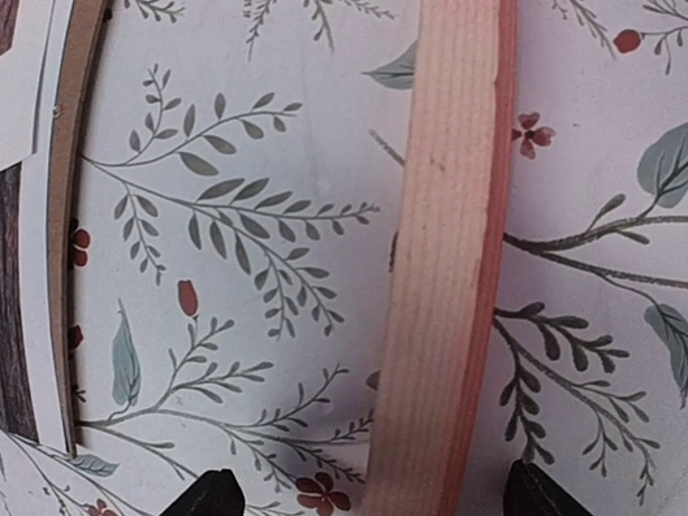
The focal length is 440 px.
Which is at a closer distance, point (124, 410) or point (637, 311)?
point (637, 311)

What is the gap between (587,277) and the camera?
0.088 metres

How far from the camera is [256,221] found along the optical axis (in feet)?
0.348

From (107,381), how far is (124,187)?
59 mm

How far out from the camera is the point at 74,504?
0.420 ft

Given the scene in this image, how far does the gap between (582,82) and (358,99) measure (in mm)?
53

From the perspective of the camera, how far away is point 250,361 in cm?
10.7

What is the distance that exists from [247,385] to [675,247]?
0.110 metres

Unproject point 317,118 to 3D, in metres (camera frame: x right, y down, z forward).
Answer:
(-0.006, -0.033, 0.102)

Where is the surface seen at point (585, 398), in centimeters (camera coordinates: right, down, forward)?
(5.6, 3.2, 8.8)

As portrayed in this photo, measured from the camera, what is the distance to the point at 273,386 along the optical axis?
10.6cm

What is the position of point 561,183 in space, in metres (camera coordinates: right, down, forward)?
(0.048, -0.017, 0.089)

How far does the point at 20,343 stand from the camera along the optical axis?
0.404 ft

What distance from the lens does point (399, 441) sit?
8.0 centimetres

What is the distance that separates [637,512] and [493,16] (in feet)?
0.406

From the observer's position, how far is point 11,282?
0.406 feet

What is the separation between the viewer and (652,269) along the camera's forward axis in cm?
8.4

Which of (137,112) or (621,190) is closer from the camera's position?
(621,190)

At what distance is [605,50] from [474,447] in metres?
0.100

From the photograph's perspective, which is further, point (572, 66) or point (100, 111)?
point (100, 111)
